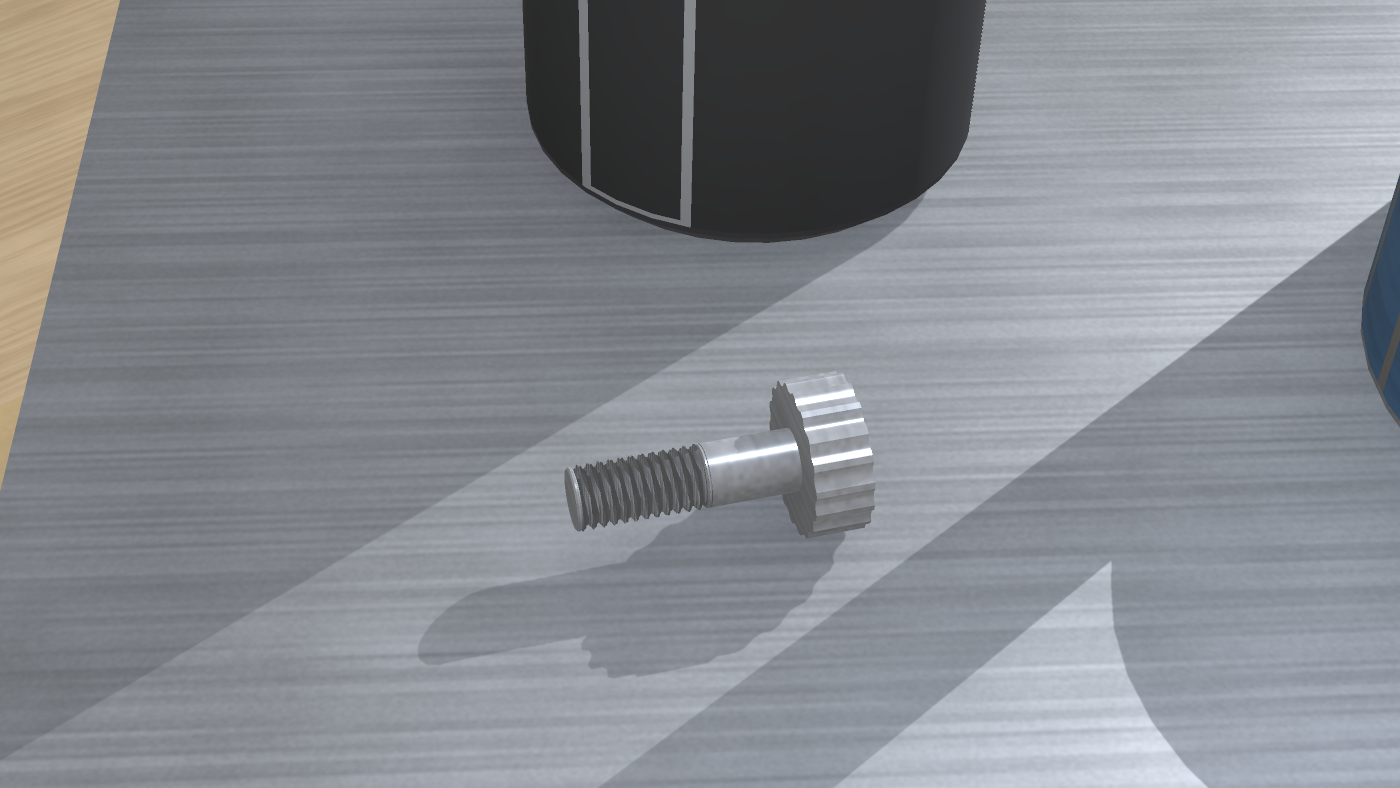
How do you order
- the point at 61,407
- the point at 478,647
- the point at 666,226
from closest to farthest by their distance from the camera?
the point at 478,647, the point at 61,407, the point at 666,226

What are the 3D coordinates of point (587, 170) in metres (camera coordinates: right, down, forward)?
(-0.016, -0.031, 0.301)

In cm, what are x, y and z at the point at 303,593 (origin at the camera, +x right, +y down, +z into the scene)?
(-4.7, 2.4, 25.4)

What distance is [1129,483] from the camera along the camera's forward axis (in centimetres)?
27.0

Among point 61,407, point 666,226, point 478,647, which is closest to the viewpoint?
point 478,647

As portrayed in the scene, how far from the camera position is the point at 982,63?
337 millimetres

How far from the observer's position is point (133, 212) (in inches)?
12.02

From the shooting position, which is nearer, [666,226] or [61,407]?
[61,407]

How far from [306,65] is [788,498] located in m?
0.12

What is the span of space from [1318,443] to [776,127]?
81 mm

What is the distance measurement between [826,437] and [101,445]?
0.304 ft

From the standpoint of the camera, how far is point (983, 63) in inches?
13.25

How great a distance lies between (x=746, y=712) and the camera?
0.24 metres

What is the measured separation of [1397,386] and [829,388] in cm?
7.5

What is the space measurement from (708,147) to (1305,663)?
102mm

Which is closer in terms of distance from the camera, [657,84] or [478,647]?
[478,647]

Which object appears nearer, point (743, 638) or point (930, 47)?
point (743, 638)

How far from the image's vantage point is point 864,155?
0.958 feet

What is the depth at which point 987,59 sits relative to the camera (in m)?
0.34

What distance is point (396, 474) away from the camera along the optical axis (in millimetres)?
269

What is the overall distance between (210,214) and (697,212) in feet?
0.23

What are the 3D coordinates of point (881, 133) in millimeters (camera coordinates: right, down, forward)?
(24, -35, 291)

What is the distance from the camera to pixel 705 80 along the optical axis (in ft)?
0.92
